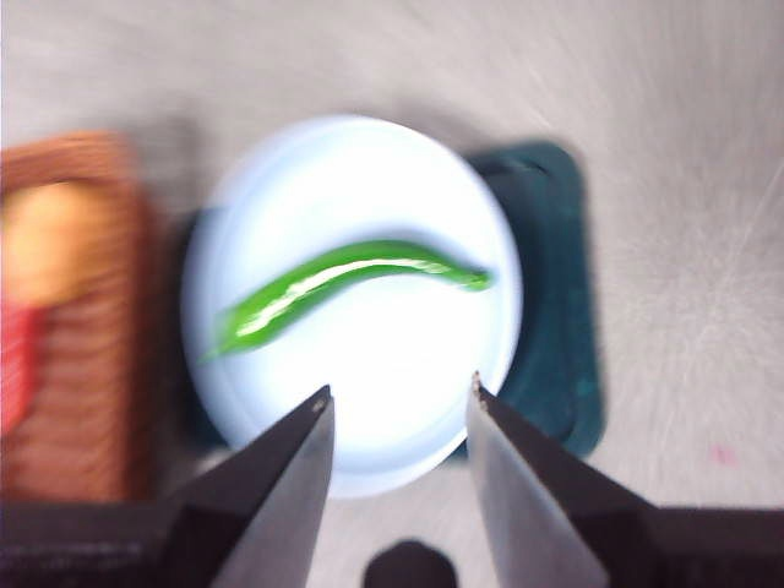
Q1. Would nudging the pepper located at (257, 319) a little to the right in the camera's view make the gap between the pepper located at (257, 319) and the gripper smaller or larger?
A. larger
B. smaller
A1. B. smaller

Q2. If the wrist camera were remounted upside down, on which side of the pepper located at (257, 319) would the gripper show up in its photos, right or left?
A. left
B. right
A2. A. left

